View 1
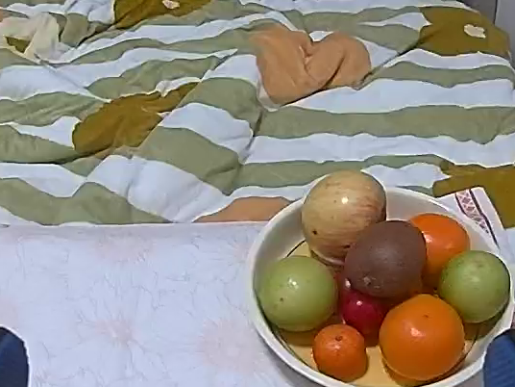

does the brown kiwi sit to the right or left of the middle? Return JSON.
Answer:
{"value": "right"}
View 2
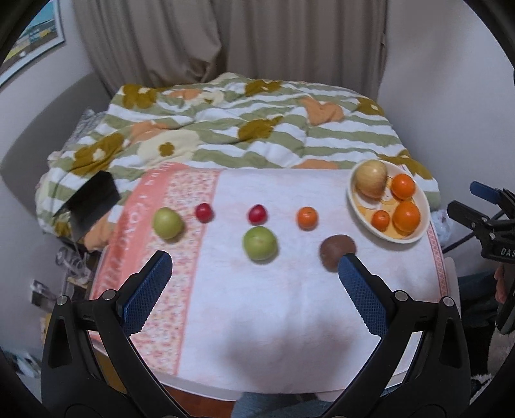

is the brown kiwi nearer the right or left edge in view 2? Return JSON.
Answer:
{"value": "right"}
